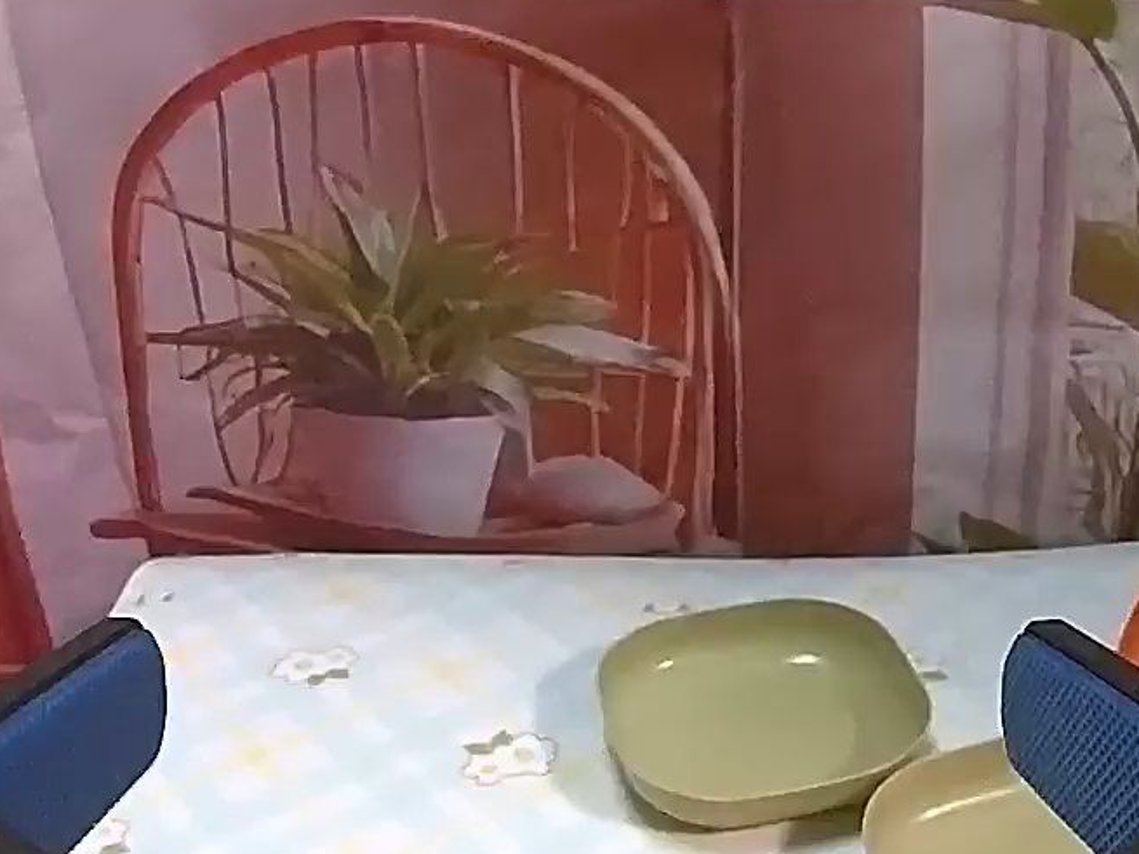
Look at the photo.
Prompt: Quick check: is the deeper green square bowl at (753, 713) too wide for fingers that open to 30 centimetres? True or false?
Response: False.

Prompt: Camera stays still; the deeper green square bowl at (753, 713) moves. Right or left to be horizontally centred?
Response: Left.

